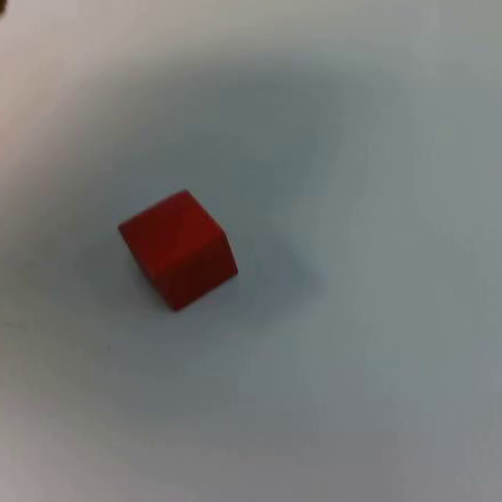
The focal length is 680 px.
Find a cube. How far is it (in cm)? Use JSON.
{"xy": [179, 248], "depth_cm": 41.6}
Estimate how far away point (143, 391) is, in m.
0.418
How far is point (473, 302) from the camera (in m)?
0.441
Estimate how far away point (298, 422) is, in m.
0.400
